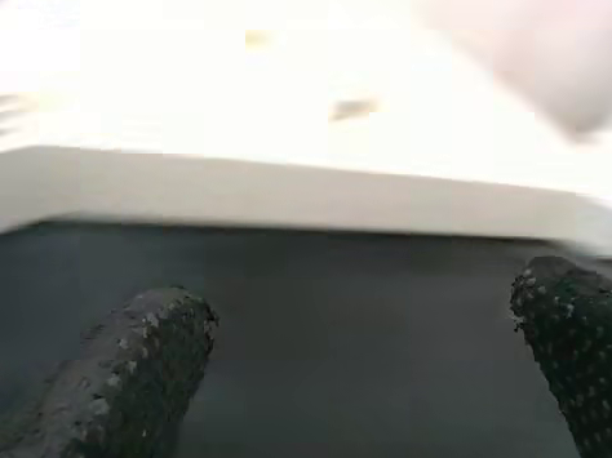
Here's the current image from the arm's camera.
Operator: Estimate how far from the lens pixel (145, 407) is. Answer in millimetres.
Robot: About 70 millimeters from the camera.
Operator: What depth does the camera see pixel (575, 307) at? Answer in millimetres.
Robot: 81 millimeters or so.
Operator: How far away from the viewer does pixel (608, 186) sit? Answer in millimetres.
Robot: Roughly 318 millimeters from the viewpoint.
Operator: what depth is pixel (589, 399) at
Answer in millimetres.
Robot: Close to 75 millimeters.
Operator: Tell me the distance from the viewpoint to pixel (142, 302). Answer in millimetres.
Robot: I'd estimate 84 millimeters.
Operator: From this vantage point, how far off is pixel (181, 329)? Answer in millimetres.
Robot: The depth is 86 millimeters.
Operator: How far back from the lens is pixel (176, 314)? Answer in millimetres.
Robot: 85 millimeters, roughly.
